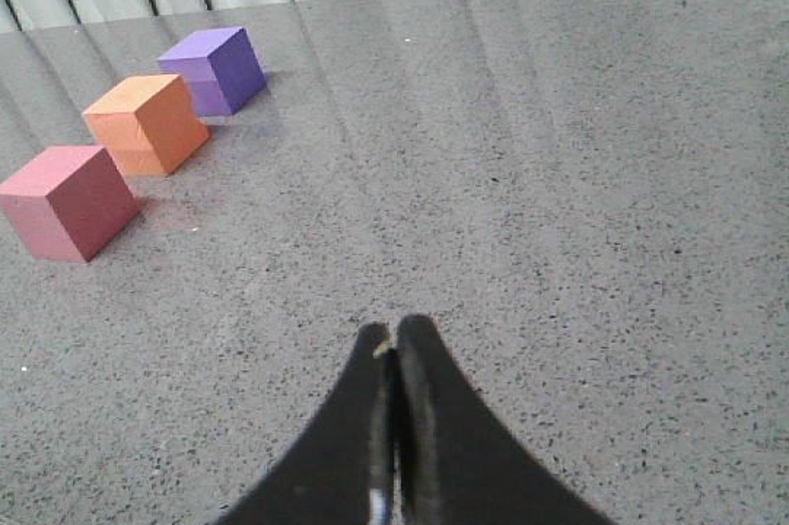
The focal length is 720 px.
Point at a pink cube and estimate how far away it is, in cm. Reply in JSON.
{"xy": [67, 201], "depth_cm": 48.2}
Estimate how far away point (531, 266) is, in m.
0.380
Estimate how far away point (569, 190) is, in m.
0.424
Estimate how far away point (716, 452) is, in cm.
27.1
